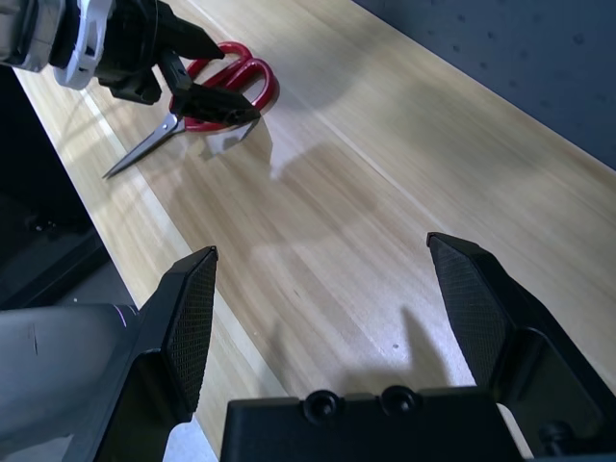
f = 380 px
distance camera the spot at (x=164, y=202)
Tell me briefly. 29.1 cm.
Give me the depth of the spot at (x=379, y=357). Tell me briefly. The spot at (x=379, y=357) sits about 21.8 cm away.
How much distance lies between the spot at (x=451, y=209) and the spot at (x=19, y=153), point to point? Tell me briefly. Around 79.9 cm, point to point.
